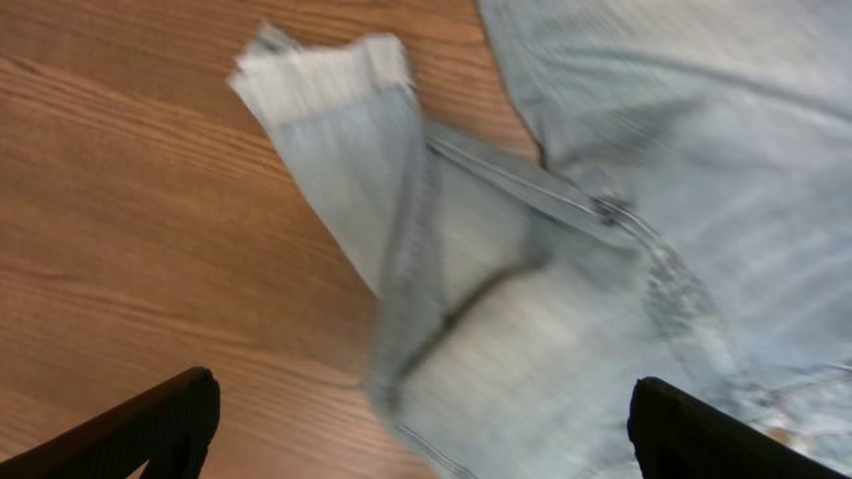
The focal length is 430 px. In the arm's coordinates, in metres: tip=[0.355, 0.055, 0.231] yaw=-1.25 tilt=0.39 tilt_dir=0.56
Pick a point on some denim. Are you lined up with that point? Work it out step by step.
Denim: pixel (629, 264)
Where the gripper would land: (455, 260)
Offset right in the image ≈ 0.128 m
Offset up in the image ≈ -0.001 m
Image right, in the arm's axes = (cos(yaw), sin(yaw)) = (cos(-1.25), sin(-1.25)) = (0.315, -0.949)
Image up, in the arm's axes = (-sin(yaw), cos(yaw)) = (0.949, 0.315)
Move = offset right × image right + offset up × image up = 0.128 × (0.315, -0.949) + (-0.001) × (0.949, 0.315) = (0.039, -0.122) m
Goal = tip + move = (0.355, 0.055) + (0.039, -0.122) = (0.394, -0.067) m
Distance to move = √(0.039² + (-0.122)²) = 0.128 m
Lined up (within 0.02 m)? 0.128 ≥ 0.02, so no
